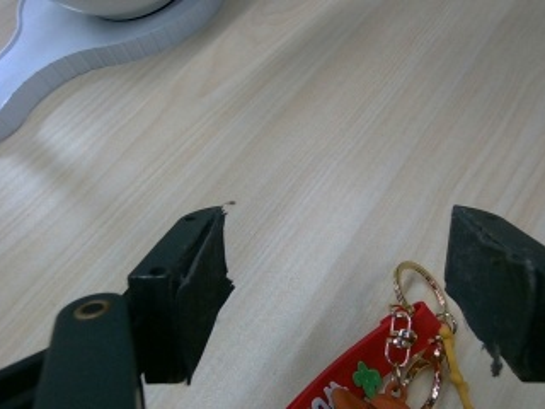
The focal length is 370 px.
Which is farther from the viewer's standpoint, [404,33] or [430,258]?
[404,33]

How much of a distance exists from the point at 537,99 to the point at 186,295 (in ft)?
0.69

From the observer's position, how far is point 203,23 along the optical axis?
27.4cm

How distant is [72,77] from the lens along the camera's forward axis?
271 millimetres

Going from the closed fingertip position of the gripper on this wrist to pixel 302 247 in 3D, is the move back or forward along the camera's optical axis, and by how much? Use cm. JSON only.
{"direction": "forward", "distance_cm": 6.0}

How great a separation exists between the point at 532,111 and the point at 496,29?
0.07m

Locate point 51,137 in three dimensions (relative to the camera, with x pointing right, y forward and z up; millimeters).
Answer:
(-138, 245, 42)

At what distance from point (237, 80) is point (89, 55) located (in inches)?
4.28

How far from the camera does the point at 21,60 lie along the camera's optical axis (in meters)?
0.27

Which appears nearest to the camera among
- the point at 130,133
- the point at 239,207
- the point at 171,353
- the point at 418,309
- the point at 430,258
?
the point at 171,353

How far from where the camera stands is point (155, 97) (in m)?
0.25

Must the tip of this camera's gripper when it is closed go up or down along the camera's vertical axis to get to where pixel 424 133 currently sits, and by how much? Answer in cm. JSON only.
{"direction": "up", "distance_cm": 4.5}

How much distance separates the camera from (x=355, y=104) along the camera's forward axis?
0.21 m

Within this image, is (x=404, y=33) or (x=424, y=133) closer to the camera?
(x=424, y=133)

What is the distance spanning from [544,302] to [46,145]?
0.870 ft

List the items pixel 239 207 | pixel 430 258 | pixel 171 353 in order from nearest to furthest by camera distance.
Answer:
pixel 171 353 → pixel 430 258 → pixel 239 207

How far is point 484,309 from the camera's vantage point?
0.08m

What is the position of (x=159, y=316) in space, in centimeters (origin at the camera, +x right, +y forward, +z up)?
(-2.1, 7.1, -2.1)

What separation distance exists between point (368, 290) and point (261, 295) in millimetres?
47

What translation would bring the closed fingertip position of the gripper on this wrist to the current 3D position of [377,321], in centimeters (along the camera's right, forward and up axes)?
(2.3, 3.7, -4.1)

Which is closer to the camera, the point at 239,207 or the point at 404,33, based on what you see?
the point at 239,207

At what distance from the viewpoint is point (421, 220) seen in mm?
167

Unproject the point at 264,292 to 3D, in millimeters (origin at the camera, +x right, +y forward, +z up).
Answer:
(-3, 165, -39)

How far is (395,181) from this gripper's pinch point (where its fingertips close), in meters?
0.08

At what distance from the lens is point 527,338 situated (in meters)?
0.07

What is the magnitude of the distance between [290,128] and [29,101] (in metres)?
0.18

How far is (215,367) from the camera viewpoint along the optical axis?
0.15m
